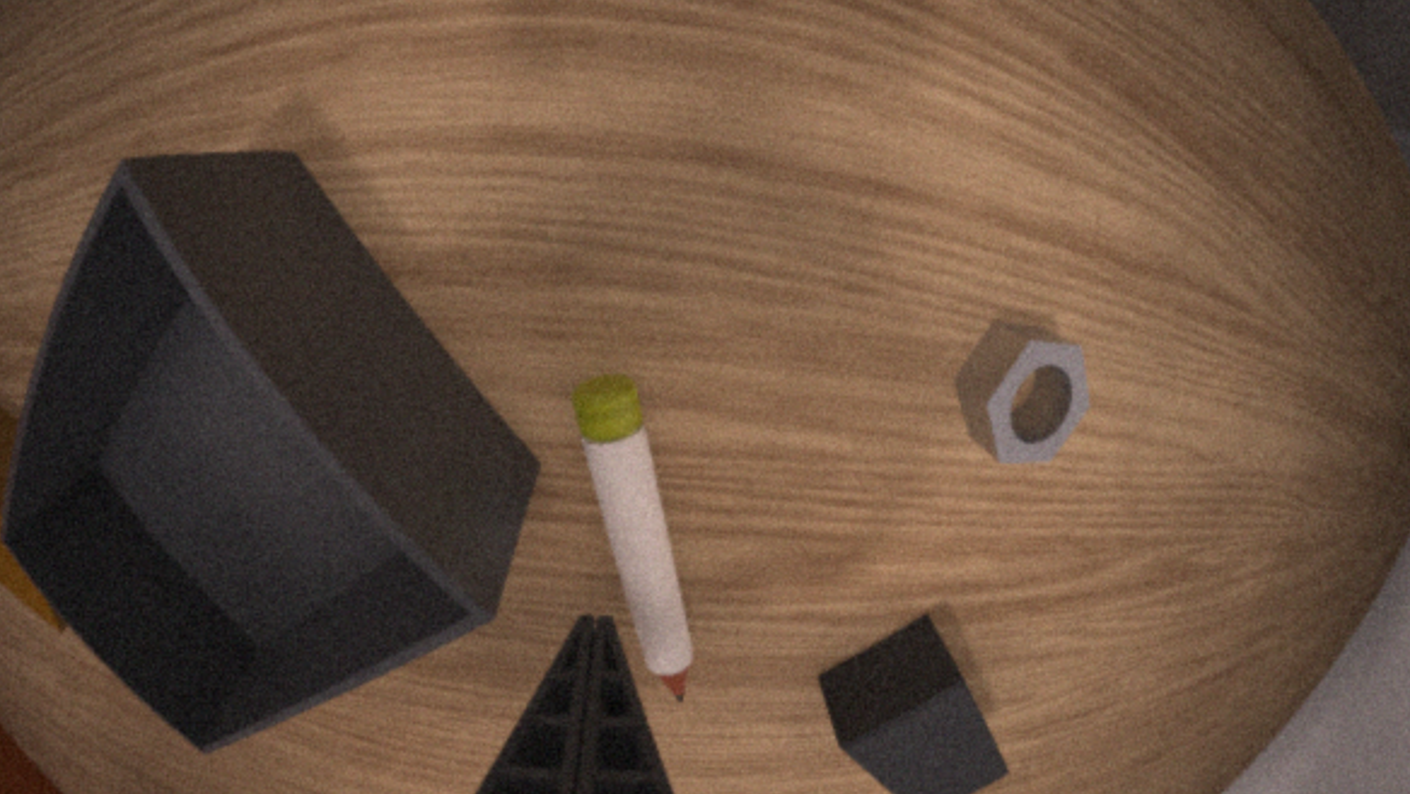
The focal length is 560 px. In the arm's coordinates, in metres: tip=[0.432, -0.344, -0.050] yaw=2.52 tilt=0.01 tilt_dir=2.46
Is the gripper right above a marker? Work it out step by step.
Marker: pixel (636, 522)
Where the gripper would land: (602, 581)
Offset right in the picture ≈ 0.008 m
Offset up in the picture ≈ 0.024 m
Picture right, in the arm's axes = (cos(yaw), sin(yaw)) = (cos(2.52), sin(2.52)) = (-0.813, 0.582)
Picture up, in the arm's axes = (-sin(yaw), cos(yaw)) = (-0.582, -0.813)
Move = offset right × picture right + offset up × picture up = 0.008 × (-0.813, 0.582) + 0.024 × (-0.582, -0.813) = (-0.020, -0.015) m
Target = tip + move = (0.432, -0.344) + (-0.020, -0.015) = (0.412, -0.359) m
Length of the move = √((-0.020)² + (-0.015)²) = 0.025 m
Lined up (within 0.02 m)? 0.025 ≥ 0.02, so no
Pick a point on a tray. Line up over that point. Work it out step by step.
Tray: pixel (220, 486)
Where the gripper would land: (602, 581)
Offset right in the picture ≈ -0.093 m
Offset up in the picture ≈ 0.025 m
Picture right, in the arm's axes = (cos(yaw), sin(yaw)) = (cos(2.52), sin(2.52)) = (-0.813, 0.582)
Picture up, in the arm's axes = (-sin(yaw), cos(yaw)) = (-0.582, -0.813)
Move = offset right × picture right + offset up × picture up = -0.093 × (-0.813, 0.582) + 0.025 × (-0.582, -0.813) = (0.061, -0.074) m
Target = tip + move = (0.432, -0.344) + (0.061, -0.074) = (0.493, -0.418) m
Length of the move = √(0.061² + (-0.074)²) = 0.096 m
Already lined up (within 0.02 m)? 0.096 ≥ 0.02, so no
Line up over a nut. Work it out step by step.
Nut: pixel (1044, 401)
Where the gripper would land: (602, 581)
Offset right in the picture ≈ 0.096 m
Offset up in the picture ≈ 0.046 m
Picture right, in the arm's axes = (cos(yaw), sin(yaw)) = (cos(2.52), sin(2.52)) = (-0.813, 0.582)
Picture up, in the arm's axes = (-sin(yaw), cos(yaw)) = (-0.582, -0.813)
Move = offset right × picture right + offset up × picture up = 0.096 × (-0.813, 0.582) + 0.046 × (-0.582, -0.813) = (-0.105, 0.018) m
Target = tip + move = (0.432, -0.344) + (-0.105, 0.018) = (0.327, -0.326) m
Length of the move = √((-0.105)² + 0.018²) = 0.107 m
Already lined up (within 0.02 m)? 0.107 ≥ 0.02, so no
